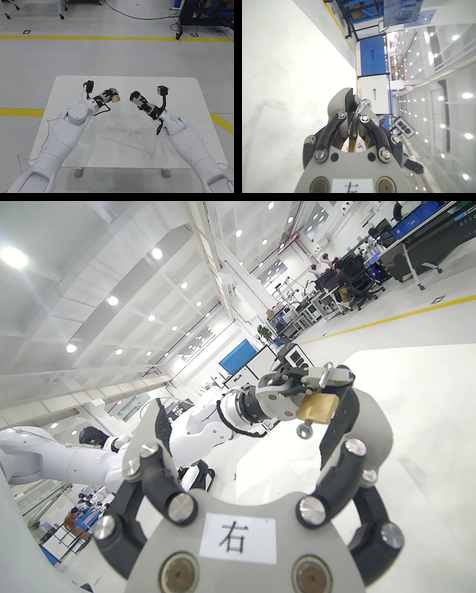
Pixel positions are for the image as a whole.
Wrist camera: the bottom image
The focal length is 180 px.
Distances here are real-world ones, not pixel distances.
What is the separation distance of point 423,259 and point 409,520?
350.7cm

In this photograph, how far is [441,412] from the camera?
25.1cm

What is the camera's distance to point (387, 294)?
3.333m

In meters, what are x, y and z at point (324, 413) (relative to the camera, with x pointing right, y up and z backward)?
(0.086, -0.032, -0.194)

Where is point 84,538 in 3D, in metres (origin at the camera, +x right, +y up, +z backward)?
(-3.430, -3.278, -3.223)

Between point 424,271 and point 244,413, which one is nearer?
point 244,413

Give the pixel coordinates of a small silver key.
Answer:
(304, 431)

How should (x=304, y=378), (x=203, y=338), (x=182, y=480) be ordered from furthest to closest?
(x=203, y=338) > (x=182, y=480) > (x=304, y=378)

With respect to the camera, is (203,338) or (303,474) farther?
(203,338)

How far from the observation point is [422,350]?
0.380m

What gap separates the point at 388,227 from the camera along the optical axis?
3.047m

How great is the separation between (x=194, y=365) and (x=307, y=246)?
5.584 metres

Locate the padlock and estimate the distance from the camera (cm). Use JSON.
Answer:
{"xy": [318, 408], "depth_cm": 20.3}

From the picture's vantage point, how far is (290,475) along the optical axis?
39.3 cm

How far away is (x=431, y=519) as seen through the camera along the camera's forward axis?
0.171 meters

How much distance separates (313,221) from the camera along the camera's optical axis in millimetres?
5608

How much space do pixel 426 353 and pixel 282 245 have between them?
7.508 metres

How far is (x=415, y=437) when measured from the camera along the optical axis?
0.256 meters

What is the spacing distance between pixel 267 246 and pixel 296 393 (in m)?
7.220
